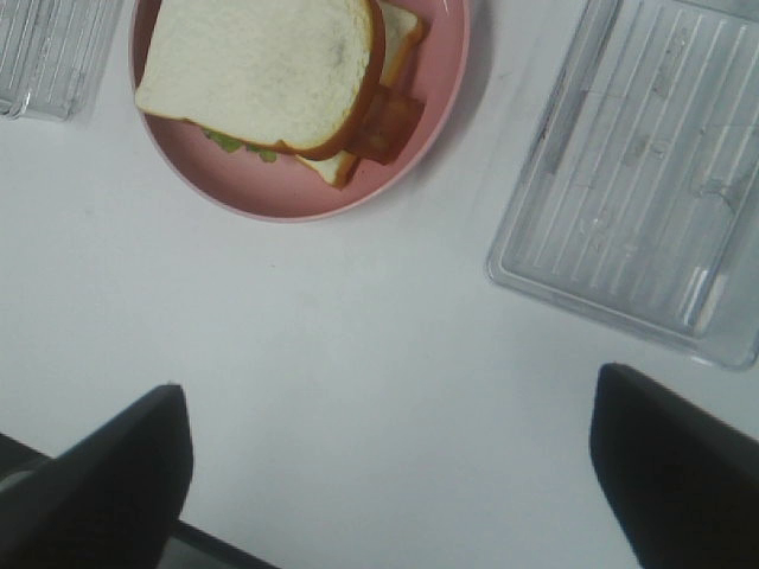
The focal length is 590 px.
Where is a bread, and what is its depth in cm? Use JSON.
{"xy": [278, 76], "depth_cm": 31.7}
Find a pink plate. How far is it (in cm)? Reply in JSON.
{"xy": [282, 190], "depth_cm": 36.5}
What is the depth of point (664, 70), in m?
0.328
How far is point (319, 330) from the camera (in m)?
0.372
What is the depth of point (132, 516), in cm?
9.5
